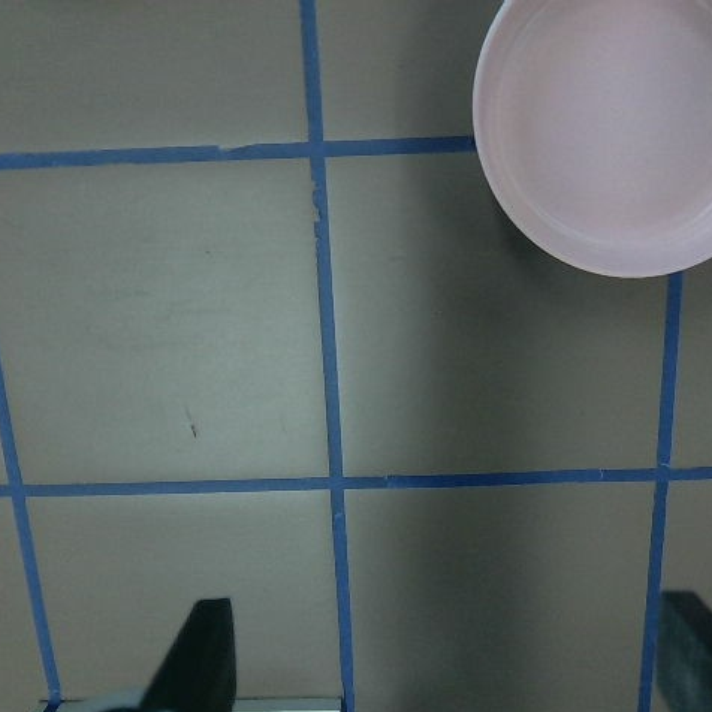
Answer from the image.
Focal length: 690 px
[request] how much do we shift the wrist sideways to center the fingers on the pink plate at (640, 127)
[reply] right 15.1cm
[request] Need depth of the pink plate from the camera.
[reply] around 44.4cm
[request] In the hand cam, gripper up or down to aim squarely at the pink plate?
[reply] up
